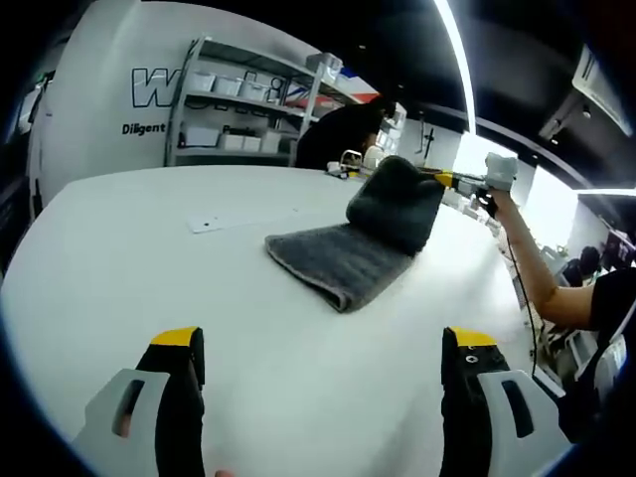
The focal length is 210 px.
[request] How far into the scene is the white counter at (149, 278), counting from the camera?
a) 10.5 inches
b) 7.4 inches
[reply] b
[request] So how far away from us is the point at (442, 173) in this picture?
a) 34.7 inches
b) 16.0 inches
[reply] b
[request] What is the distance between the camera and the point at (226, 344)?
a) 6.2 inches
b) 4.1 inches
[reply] a
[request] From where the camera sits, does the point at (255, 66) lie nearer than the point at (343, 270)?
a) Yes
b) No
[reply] b
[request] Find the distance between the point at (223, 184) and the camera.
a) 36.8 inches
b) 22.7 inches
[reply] b
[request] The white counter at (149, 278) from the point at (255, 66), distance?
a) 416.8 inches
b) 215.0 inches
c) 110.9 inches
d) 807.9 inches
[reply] c
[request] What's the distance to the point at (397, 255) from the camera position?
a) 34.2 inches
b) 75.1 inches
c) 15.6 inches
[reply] c
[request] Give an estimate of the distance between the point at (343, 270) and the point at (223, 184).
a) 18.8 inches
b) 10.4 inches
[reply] a
